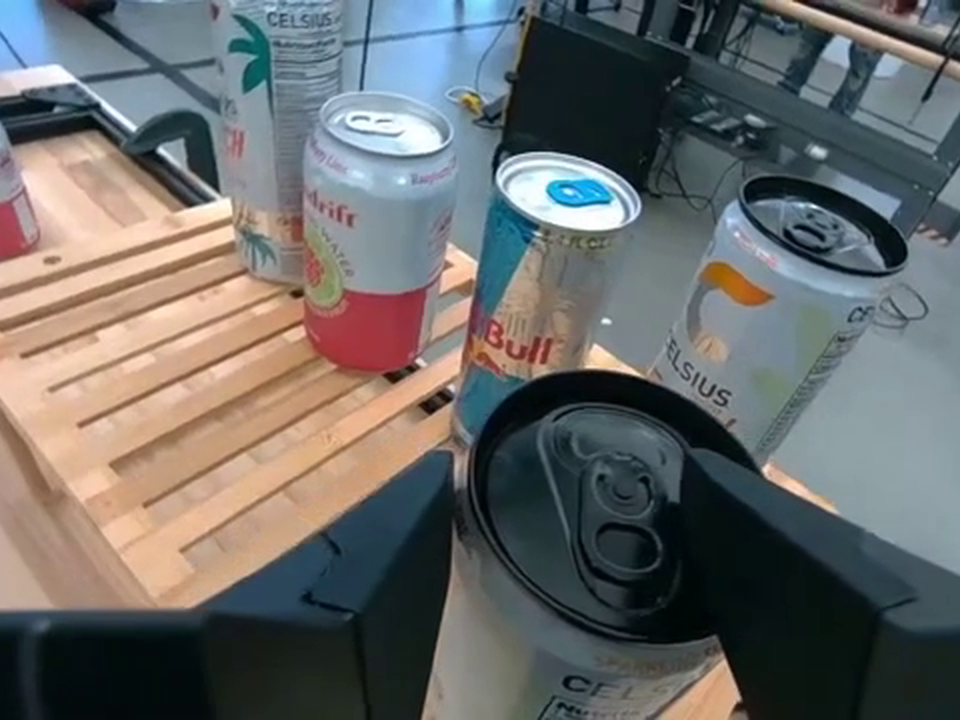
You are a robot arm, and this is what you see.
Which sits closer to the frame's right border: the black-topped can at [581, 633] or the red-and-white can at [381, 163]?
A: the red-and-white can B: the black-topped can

B

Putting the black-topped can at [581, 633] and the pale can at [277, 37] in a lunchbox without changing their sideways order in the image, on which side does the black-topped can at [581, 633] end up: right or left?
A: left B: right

B

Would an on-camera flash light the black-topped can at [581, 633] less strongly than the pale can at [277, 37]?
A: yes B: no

B

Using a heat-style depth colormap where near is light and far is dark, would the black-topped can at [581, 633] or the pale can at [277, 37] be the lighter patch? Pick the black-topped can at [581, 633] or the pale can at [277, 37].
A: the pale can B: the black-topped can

B

